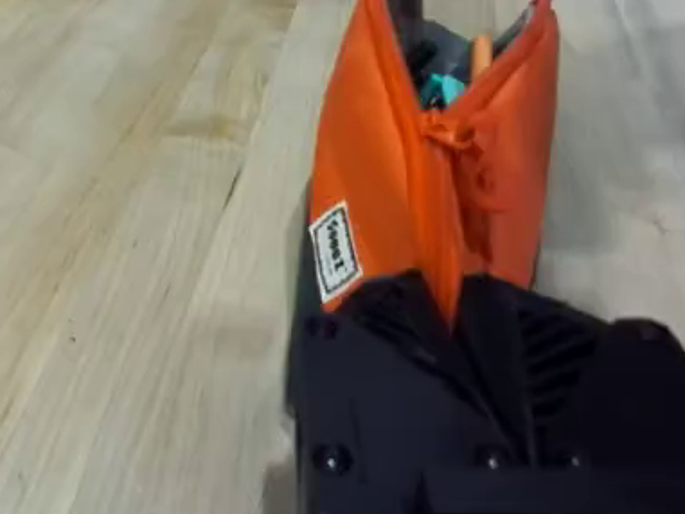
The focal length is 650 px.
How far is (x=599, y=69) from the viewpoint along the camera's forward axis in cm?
42.7

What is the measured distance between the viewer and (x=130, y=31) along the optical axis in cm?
40.7

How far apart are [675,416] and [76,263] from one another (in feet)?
0.781

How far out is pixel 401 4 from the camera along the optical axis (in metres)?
0.279

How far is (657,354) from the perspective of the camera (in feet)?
0.455

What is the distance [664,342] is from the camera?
14.3cm

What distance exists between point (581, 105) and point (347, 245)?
0.805ft

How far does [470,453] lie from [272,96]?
293 mm

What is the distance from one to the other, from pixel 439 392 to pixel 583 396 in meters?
0.027

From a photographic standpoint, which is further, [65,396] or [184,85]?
[184,85]

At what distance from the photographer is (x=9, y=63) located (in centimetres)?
37.2

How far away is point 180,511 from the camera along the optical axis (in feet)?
0.714

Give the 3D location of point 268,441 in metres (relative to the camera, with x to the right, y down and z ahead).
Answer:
(-0.027, 0.067, 0.238)

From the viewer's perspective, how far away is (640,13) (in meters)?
0.482

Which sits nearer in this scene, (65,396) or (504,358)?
(504,358)

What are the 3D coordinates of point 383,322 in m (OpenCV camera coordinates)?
(0.010, 0.015, 0.157)

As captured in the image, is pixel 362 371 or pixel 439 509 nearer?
pixel 439 509

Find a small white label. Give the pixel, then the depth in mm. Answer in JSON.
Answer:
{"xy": [337, 256], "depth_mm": 220}
